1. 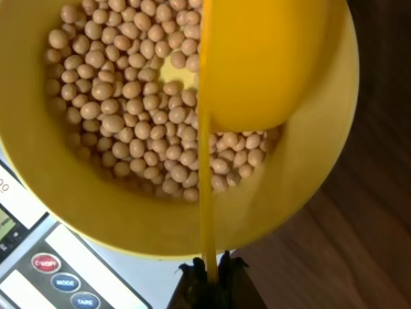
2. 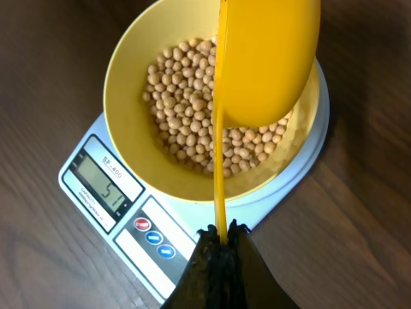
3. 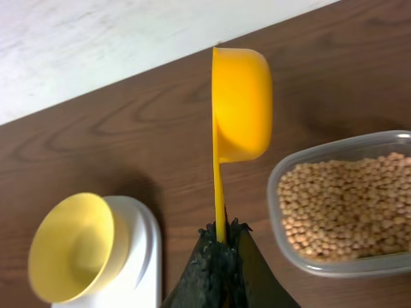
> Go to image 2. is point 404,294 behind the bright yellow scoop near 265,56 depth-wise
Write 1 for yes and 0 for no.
1
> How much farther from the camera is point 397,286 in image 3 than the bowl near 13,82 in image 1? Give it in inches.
5.4 inches
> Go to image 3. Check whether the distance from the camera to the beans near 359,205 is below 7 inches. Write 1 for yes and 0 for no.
0
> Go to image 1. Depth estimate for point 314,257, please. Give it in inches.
8.1 inches
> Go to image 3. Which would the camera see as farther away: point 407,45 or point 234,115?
Point 407,45
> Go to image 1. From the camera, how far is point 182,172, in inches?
5.9 inches
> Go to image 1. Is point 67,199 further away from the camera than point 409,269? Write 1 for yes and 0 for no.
0
